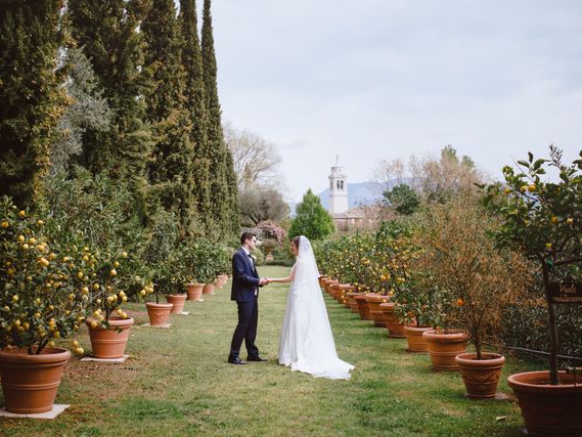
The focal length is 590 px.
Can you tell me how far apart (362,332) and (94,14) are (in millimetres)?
9710

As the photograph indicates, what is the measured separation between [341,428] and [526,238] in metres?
2.44

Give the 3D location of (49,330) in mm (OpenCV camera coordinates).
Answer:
(-2375, 1098, 5785)

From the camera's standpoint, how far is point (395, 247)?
38.9ft

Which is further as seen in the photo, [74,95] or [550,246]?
[74,95]

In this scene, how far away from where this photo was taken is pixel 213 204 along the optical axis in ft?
101

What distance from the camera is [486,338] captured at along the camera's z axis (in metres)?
7.39

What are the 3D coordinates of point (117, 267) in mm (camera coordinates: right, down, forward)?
(-2451, 693, 8289)

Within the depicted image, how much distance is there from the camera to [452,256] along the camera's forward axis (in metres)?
7.23

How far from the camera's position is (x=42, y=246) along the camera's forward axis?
611 cm

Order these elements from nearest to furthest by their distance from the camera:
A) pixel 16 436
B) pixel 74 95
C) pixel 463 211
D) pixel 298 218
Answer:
pixel 16 436
pixel 463 211
pixel 74 95
pixel 298 218

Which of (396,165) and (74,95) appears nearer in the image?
(74,95)

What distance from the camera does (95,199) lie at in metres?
10.1

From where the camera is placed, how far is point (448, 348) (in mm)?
8118

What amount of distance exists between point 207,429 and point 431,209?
23.4 feet

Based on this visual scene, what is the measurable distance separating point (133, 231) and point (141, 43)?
6068 mm

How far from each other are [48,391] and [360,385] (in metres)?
3.69

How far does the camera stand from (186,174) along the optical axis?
20.4 metres

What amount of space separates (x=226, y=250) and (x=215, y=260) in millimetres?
5714

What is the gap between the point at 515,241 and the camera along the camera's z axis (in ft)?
17.6

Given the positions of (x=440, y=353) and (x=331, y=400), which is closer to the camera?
(x=331, y=400)

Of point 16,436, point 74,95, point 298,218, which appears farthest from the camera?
point 298,218

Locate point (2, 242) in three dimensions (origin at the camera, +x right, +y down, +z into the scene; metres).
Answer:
(-3.29, 0.27, 6.72)
